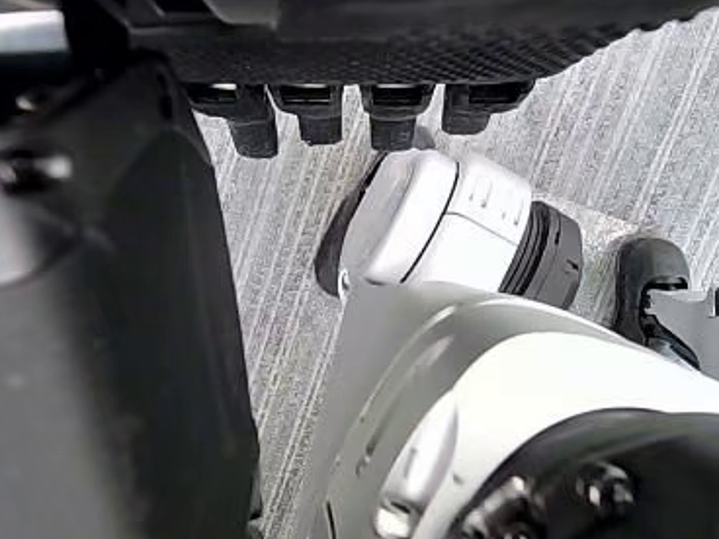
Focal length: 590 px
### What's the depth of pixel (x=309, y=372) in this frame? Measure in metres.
0.690

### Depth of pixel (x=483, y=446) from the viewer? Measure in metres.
0.100

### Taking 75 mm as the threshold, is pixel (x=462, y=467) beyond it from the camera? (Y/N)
Y.

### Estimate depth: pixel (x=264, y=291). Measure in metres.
0.672

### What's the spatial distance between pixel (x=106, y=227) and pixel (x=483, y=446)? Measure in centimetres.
7.4

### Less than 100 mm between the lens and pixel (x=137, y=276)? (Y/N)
Y.

